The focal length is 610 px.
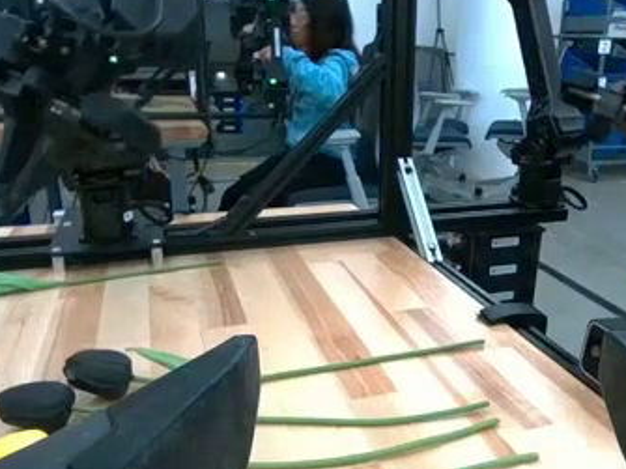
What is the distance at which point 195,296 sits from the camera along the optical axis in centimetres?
68.7

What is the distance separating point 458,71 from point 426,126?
676mm

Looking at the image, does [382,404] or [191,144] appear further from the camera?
[191,144]

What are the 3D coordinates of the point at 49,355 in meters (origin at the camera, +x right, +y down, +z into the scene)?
(-0.233, 0.109, 0.564)

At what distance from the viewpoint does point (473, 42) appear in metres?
3.893

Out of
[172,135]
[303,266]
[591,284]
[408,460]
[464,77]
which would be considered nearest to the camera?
[408,460]

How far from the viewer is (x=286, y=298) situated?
0.673 m

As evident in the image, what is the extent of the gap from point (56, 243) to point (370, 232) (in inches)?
16.03

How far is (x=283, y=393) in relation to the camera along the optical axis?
48.6cm

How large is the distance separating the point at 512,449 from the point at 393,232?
0.495 meters

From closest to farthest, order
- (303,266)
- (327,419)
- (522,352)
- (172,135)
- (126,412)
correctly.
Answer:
(126,412) → (327,419) → (522,352) → (303,266) → (172,135)

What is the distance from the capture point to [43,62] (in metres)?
0.523

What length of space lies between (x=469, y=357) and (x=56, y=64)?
43.0 centimetres

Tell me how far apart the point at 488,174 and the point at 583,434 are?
321.7cm

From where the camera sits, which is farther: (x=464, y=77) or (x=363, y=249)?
(x=464, y=77)

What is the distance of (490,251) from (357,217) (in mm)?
215

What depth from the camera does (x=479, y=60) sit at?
387.5 centimetres

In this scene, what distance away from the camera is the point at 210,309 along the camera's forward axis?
65.2 cm

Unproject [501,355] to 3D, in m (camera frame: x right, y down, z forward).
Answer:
(0.172, 0.110, 0.530)

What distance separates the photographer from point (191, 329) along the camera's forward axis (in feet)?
1.995

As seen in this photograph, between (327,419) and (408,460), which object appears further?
(327,419)

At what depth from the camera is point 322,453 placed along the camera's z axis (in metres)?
0.411

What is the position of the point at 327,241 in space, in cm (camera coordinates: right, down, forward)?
(2.4, 1.1, 86.3)
